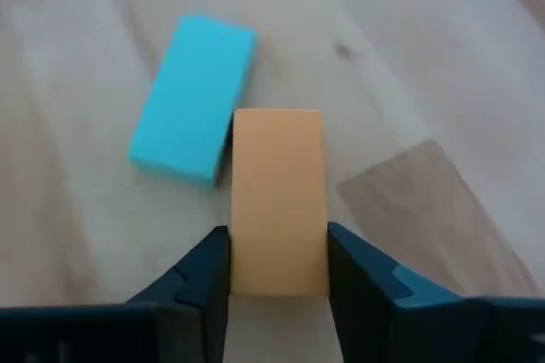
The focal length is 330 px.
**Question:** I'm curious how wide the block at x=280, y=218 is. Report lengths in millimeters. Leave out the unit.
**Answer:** 29

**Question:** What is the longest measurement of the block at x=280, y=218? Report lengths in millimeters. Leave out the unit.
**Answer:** 59

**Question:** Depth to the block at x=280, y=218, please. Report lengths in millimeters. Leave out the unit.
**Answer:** 99

